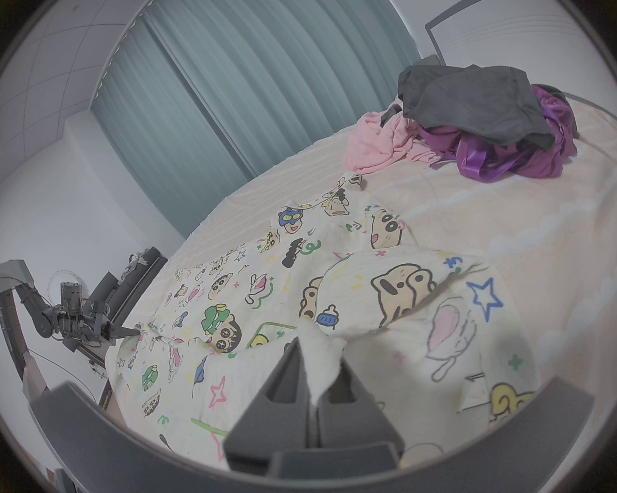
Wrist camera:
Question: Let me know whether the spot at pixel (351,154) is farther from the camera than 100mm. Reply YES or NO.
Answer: YES.

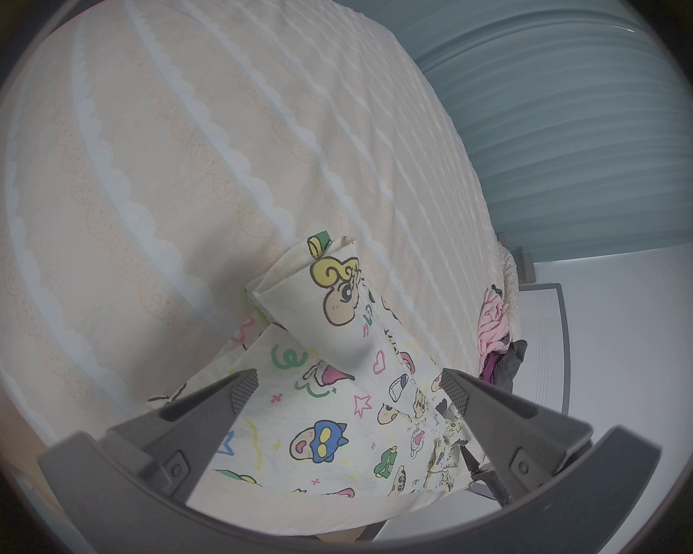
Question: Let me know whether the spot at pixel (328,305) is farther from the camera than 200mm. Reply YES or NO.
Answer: NO.

